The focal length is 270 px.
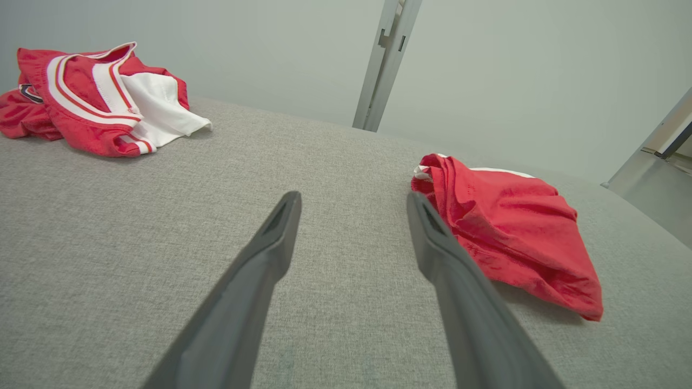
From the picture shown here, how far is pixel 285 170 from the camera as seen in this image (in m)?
0.28

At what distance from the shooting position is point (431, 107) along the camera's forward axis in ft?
2.43

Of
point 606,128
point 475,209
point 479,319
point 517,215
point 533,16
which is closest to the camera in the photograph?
point 479,319

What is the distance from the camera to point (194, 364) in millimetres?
51

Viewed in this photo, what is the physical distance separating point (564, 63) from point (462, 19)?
328mm

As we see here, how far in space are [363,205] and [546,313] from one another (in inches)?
7.29

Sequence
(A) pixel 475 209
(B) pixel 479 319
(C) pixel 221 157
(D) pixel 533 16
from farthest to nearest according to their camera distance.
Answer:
(D) pixel 533 16, (C) pixel 221 157, (A) pixel 475 209, (B) pixel 479 319

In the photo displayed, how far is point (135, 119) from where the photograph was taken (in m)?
0.25

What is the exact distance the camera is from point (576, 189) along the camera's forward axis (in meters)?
0.47

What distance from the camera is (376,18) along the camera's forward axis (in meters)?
0.60

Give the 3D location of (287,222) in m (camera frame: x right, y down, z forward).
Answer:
(-0.020, 0.012, 0.089)

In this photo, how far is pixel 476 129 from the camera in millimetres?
791

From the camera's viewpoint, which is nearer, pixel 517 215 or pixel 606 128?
pixel 517 215

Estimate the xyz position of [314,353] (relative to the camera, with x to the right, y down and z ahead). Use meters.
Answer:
(-0.020, 0.103, 0.160)

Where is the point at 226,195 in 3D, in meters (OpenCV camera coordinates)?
(-0.108, 0.009, 0.237)

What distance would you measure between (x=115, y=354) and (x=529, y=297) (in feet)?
0.99

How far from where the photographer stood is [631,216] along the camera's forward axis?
0.45 metres

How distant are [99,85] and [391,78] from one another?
597 millimetres

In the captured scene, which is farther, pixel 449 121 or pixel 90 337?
pixel 449 121

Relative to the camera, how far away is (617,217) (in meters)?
0.42

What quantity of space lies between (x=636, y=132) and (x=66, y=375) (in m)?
1.35

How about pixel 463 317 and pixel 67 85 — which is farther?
pixel 67 85

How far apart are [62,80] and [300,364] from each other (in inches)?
13.36
